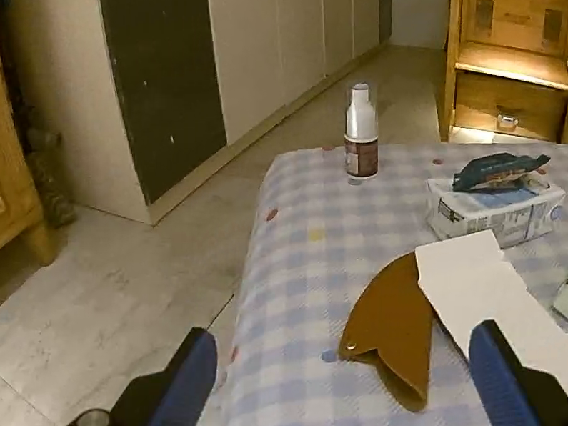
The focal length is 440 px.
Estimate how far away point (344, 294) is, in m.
0.310
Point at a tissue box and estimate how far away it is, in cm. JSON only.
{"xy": [520, 215], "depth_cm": 32.7}
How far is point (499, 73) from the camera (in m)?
1.317
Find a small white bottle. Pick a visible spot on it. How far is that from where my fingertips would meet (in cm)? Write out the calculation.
Where the fingertips would meet: at (341, 341), depth: about 13.1 cm
Small white bottle: at (361, 134), depth: about 41.7 cm
Ahead = object depth - fingertip depth = 41.7 - 13.1 = 28.6 cm
Right of the fingertips: about 1.9 cm
Down from the fingertips: about -12.2 cm
Straight-line distance = sqrt(ahead^2 + right^2 + down^2) = sqrt(28.6^2 + 1.9^2 + (-12.2)^2) = 31.2 cm
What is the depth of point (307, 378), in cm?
25.2
